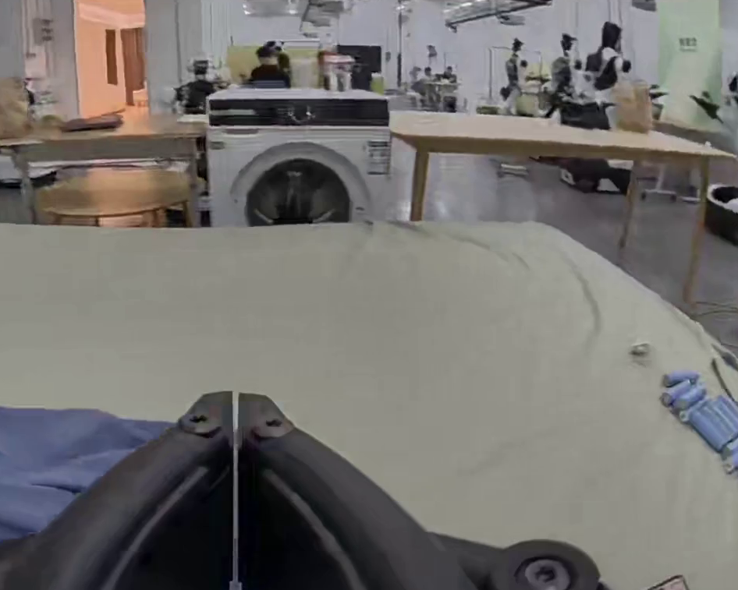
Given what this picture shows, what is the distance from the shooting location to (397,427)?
0.47m

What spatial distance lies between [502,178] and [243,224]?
138.60 inches

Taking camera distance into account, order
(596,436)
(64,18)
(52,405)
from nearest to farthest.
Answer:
1. (52,405)
2. (596,436)
3. (64,18)

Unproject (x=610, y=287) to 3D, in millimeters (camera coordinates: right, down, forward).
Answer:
(473, 6, 807)

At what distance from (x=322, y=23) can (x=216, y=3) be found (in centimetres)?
208.4

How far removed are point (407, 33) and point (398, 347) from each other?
7.90m

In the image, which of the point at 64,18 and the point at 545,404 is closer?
the point at 545,404

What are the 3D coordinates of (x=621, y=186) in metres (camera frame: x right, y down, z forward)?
(2.414, -0.845, 3.749)

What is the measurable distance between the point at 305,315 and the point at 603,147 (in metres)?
1.36

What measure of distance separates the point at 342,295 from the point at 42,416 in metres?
0.48

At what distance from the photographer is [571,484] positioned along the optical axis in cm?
41.2

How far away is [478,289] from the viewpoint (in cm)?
77.3

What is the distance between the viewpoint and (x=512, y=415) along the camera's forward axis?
50.2 cm

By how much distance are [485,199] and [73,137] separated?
10.356ft

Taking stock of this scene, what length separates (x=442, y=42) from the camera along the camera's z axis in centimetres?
711.1

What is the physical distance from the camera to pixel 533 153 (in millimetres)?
1418

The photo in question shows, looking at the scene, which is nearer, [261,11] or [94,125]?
[94,125]

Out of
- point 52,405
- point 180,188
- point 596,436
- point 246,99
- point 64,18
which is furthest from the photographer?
point 64,18

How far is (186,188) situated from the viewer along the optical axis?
5.542ft

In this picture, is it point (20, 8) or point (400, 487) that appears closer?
point (400, 487)

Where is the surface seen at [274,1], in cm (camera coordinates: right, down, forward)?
(-143.2, -517.6, 656.8)

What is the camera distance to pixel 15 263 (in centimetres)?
67.7

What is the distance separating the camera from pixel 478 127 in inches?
61.78
